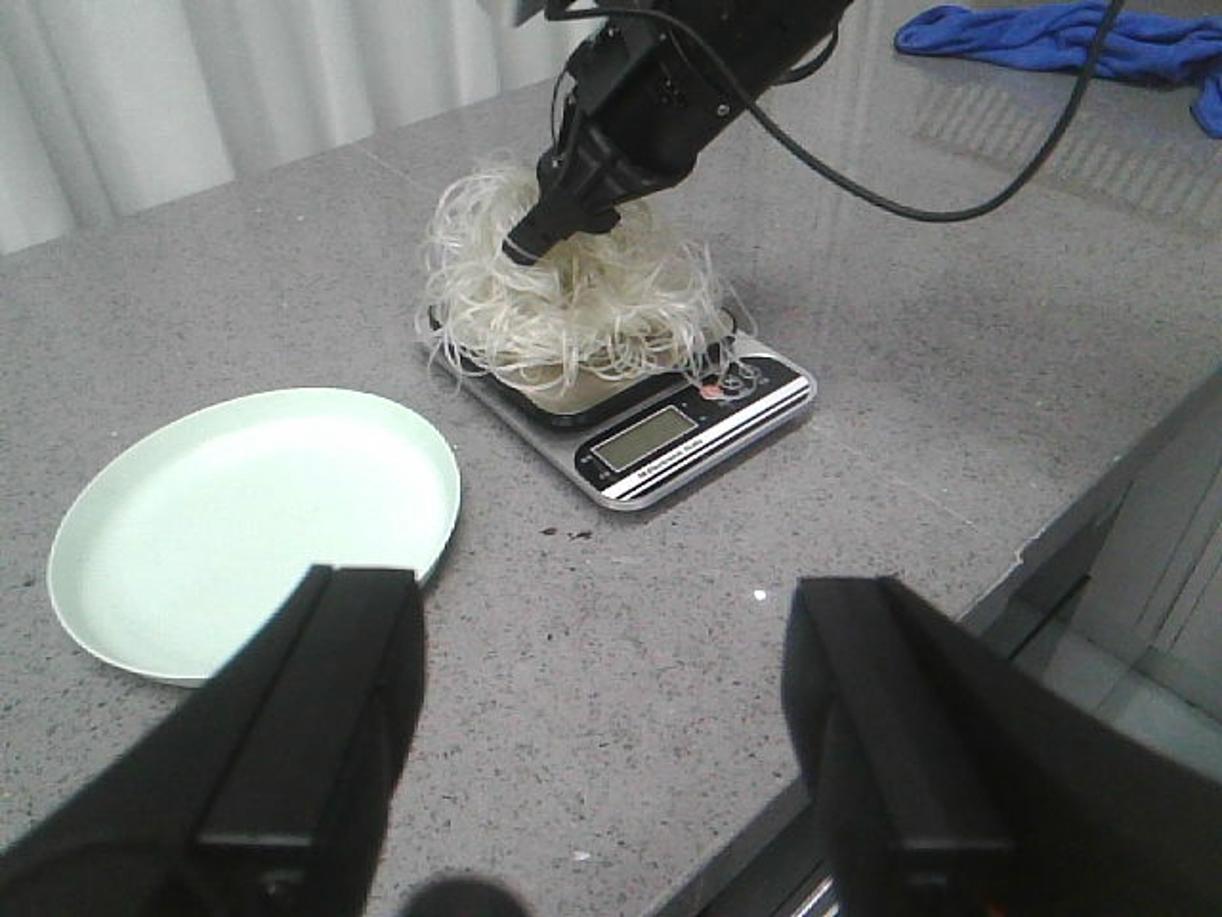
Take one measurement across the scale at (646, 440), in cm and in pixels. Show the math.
Physical span ≈ 14.9 cm
Opposite edges: (533, 446), (812, 400)
Span in pixels = √((812 - 533)² + (446 - 400)²) = 283 px
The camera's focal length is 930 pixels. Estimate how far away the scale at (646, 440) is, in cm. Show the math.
Distance from the camera = focal length · physical span / span in pixels = 930 · 14.9 / 283 = 49.0 cm
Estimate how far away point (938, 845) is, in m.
0.075
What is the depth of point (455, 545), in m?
0.446
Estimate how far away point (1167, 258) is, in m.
0.630
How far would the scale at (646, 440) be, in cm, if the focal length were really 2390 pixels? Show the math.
Distance from the camera = focal length · physical span / span in pixels = 2390 · 14.9 / 283 = 125.8 cm
